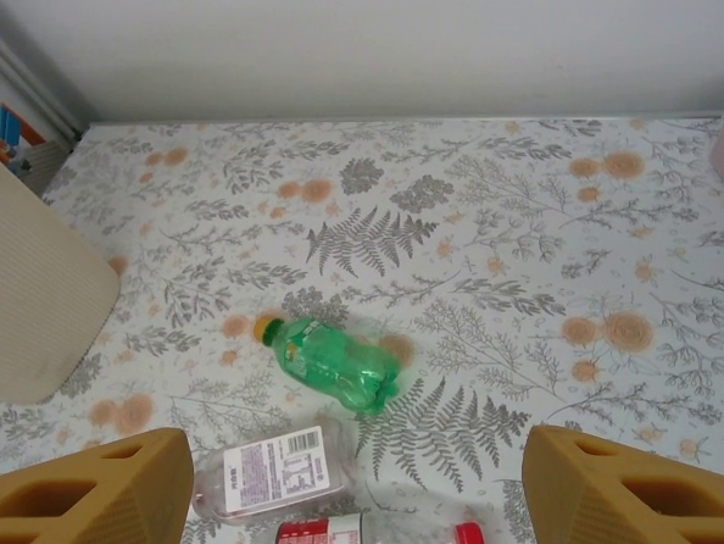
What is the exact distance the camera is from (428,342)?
0.478 metres

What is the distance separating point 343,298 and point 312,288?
0.040 m

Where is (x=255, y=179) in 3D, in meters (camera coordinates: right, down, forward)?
(-0.148, -0.127, 0.663)

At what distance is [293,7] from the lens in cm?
60.6

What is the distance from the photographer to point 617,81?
23.02 inches

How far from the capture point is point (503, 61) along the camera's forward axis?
600 millimetres

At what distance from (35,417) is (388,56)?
0.619m

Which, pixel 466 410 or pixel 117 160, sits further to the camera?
pixel 117 160

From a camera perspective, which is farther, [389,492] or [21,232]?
[21,232]

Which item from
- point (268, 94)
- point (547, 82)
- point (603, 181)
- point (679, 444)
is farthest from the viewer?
point (268, 94)

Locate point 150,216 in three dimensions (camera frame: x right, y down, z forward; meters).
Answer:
(-0.302, -0.079, 0.678)

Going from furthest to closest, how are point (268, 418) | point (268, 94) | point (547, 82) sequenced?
point (268, 94)
point (547, 82)
point (268, 418)

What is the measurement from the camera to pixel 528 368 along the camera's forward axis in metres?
0.441

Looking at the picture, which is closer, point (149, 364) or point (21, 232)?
point (21, 232)

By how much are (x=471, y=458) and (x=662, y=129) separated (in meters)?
0.424

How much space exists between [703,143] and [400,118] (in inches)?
13.97

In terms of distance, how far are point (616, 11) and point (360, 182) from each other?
13.21 inches

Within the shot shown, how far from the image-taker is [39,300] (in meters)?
0.507

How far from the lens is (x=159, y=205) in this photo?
0.685 metres

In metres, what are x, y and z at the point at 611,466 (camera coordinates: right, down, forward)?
(0.038, 0.030, 0.074)

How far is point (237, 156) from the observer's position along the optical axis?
699 millimetres

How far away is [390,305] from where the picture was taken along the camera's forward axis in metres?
0.509

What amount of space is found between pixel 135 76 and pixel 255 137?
25.8cm
